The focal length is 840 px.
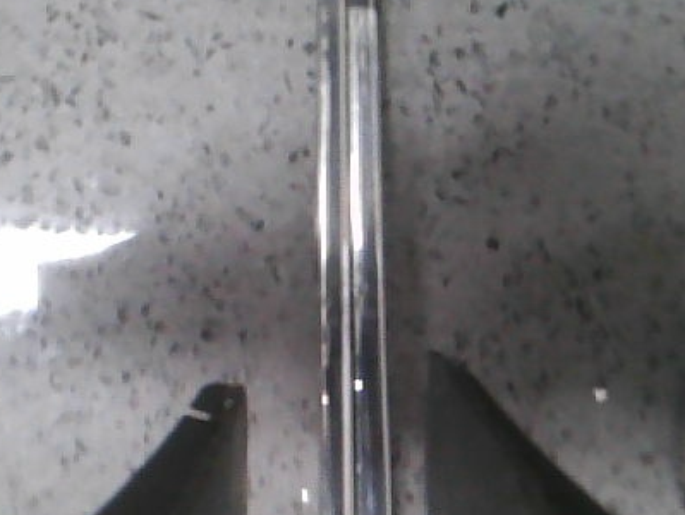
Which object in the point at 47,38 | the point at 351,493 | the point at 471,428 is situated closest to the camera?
the point at 471,428

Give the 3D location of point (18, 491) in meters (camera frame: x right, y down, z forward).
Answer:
(-0.060, 0.043, 0.159)

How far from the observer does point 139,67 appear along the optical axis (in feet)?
0.48

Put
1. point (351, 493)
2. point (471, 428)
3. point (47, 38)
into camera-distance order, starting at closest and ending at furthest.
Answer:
point (471, 428), point (47, 38), point (351, 493)

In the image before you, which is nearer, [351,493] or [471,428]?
[471,428]

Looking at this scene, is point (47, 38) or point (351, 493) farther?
point (351, 493)

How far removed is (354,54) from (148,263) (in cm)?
5.3

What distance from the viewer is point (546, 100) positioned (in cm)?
15.3

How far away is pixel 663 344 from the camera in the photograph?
0.16 metres

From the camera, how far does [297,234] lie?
0.15m

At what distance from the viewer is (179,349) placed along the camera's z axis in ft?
0.51

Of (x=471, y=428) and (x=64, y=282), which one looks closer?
(x=471, y=428)

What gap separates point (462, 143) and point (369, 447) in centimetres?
6.0

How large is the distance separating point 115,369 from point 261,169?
4.6 centimetres

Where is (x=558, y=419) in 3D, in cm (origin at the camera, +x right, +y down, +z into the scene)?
(4.2, 3.1, 16.6)

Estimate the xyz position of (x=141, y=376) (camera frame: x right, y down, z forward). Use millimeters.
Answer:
(-37, 22, 157)

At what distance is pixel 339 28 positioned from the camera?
0.15 metres

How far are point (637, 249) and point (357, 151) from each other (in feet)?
0.18

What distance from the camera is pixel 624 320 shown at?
0.16 metres

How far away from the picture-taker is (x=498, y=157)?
0.505 ft

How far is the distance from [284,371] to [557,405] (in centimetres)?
5.3

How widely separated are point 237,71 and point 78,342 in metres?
0.06

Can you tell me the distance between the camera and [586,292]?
0.16 meters
